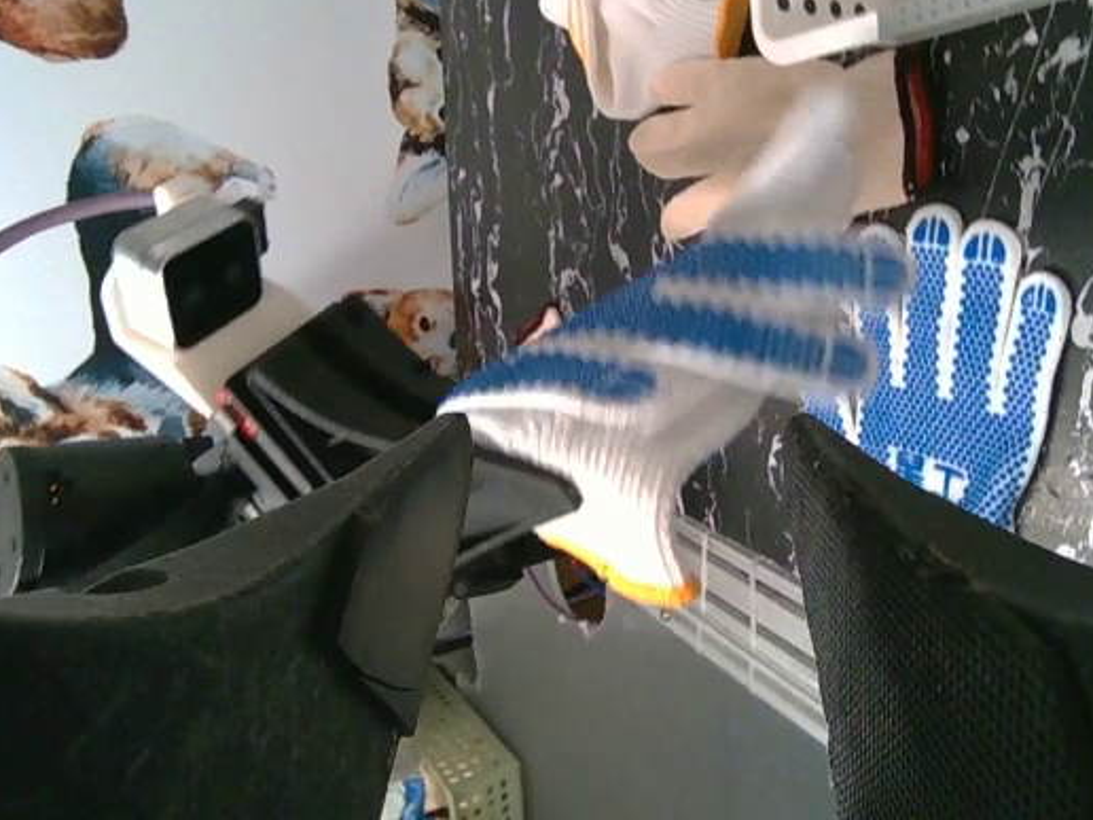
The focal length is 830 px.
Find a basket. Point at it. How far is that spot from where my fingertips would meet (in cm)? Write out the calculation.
Where the fingertips would meet: at (627, 430), depth: about 14.9 cm
Basket: at (462, 755), depth: about 88.5 cm
Forward = object depth - fingertip depth = 88.5 - 14.9 = 73.6 cm
Right of the fingertips: about -18.9 cm
Down from the fingertips: about 44.7 cm
Straight-line distance = sqrt(forward^2 + right^2 + down^2) = sqrt(73.6^2 + (-18.9)^2 + 44.7^2) = 88.2 cm
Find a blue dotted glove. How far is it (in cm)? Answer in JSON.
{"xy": [952, 416], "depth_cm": 38.9}
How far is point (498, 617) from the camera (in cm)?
88.3
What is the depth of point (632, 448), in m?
0.27
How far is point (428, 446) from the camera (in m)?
0.12
